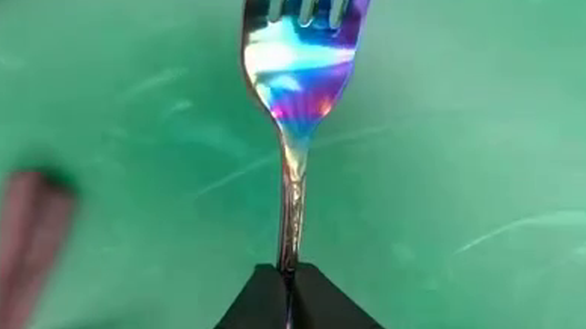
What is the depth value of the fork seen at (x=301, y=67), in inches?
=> approximately 4.1 in
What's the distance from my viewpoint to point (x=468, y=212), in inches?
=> approximately 5.6 in
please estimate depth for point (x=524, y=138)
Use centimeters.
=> approximately 13.8 cm
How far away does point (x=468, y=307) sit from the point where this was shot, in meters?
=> approximately 0.148 m
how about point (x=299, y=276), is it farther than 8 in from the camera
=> no
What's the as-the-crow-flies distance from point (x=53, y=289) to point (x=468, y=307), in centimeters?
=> approximately 12.2 cm
